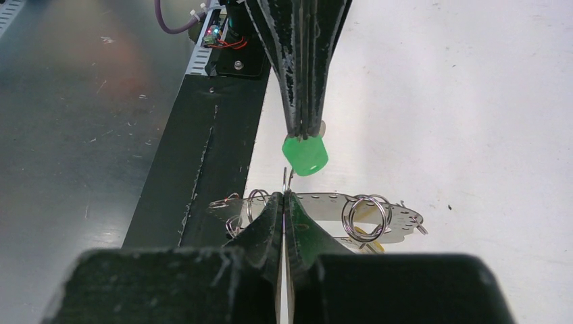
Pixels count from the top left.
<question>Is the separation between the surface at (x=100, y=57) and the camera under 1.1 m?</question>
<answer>yep</answer>
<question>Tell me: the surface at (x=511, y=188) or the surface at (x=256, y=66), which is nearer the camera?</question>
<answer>surface at (x=511, y=188)</answer>
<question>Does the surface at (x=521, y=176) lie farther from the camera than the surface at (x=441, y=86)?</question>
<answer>nope</answer>
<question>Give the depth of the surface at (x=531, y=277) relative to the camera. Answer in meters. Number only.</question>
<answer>0.309</answer>
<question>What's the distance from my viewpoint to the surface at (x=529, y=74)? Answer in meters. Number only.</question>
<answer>0.418</answer>
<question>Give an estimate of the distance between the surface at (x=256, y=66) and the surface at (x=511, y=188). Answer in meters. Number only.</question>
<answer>0.372</answer>
